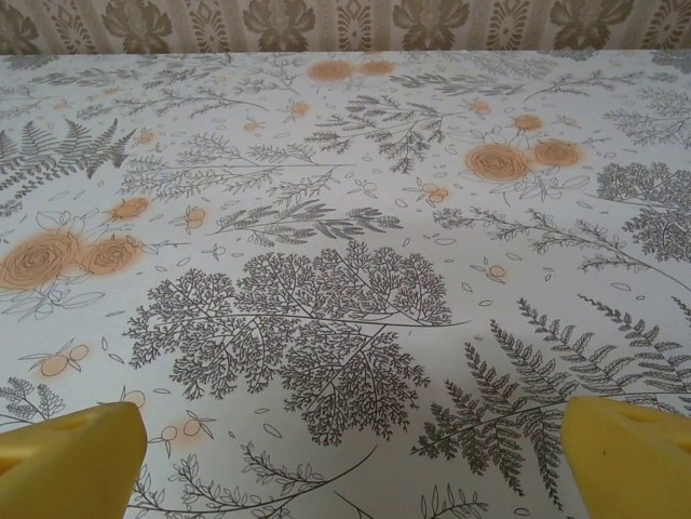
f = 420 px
depth reading for pixel x=442, y=49 (meters) = 0.41
pixel x=51, y=478 camera range (meters) = 0.07
pixel x=342, y=448 camera distance (meters) = 0.16
depth at pixel x=424, y=170 (meters) = 0.27
pixel x=635, y=401 observed depth (meters) = 0.17
depth to pixel x=418, y=240 (meters) = 0.23
